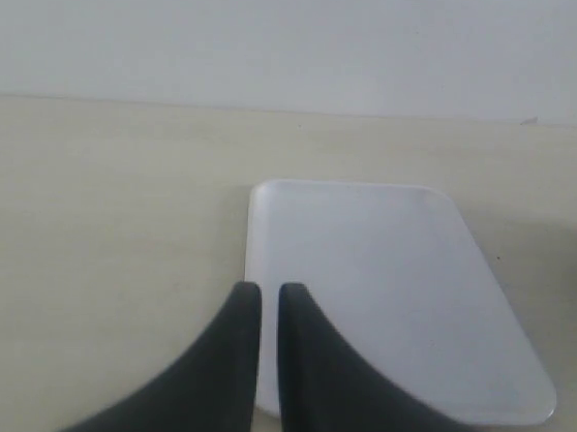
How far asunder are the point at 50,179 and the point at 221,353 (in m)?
0.49

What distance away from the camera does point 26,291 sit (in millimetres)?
380

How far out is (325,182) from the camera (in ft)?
1.77

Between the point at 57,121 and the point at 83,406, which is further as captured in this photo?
the point at 57,121

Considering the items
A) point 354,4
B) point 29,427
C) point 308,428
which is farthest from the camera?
point 354,4

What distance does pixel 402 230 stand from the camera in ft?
1.57

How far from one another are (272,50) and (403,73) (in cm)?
17.3

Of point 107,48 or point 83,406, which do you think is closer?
point 83,406

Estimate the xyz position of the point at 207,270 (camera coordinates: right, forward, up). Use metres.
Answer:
(-0.066, 0.415, -0.044)

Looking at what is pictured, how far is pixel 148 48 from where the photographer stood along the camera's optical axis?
0.64 m

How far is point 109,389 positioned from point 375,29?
50.7 centimetres

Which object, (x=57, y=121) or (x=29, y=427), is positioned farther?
(x=57, y=121)

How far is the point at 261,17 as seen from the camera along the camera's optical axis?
2.022 feet

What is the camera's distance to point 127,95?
2.217 feet

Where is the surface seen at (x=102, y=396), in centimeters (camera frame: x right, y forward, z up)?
(-11.3, 31.4, -11.0)

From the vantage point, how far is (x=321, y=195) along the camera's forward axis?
0.52 meters

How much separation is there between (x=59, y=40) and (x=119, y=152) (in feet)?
0.62

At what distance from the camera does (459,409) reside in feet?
1.07

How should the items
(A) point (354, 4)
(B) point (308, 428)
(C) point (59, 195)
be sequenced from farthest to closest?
(A) point (354, 4) > (C) point (59, 195) > (B) point (308, 428)

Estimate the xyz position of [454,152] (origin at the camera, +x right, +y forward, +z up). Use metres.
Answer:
(0.202, 0.626, 0.078)

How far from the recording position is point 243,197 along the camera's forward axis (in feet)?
1.67

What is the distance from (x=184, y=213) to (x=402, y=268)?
205mm

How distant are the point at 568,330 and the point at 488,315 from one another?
5.7cm
